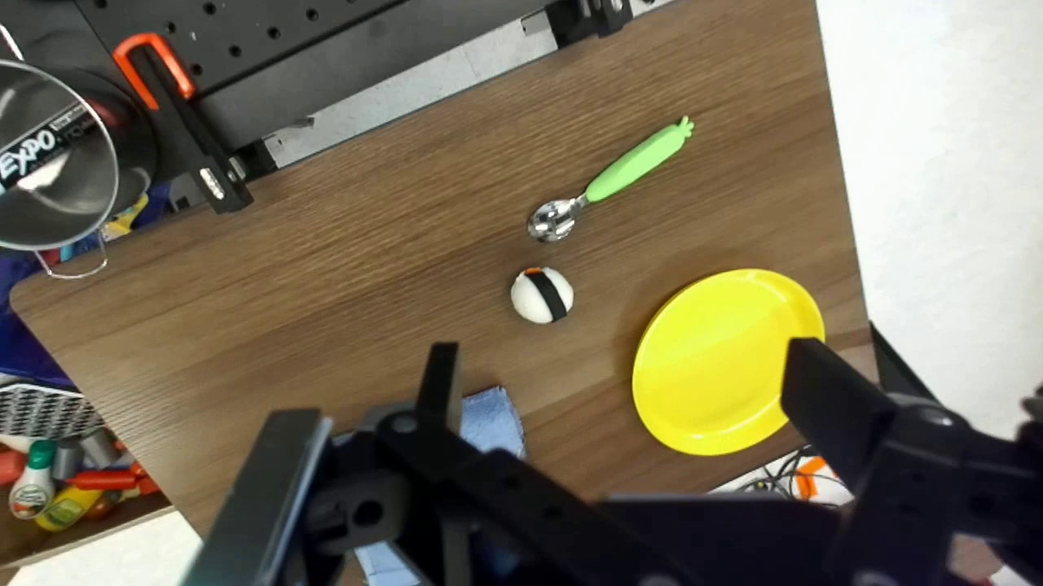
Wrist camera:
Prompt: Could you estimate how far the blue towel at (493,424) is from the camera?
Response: It's 0.490 m away.

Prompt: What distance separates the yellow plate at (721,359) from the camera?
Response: The yellow plate at (721,359) sits about 0.540 m away.

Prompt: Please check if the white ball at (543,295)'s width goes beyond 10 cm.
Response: No.

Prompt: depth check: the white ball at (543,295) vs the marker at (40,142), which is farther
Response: The white ball, by depth.

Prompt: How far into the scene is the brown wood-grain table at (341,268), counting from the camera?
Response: The depth is 0.451 m.

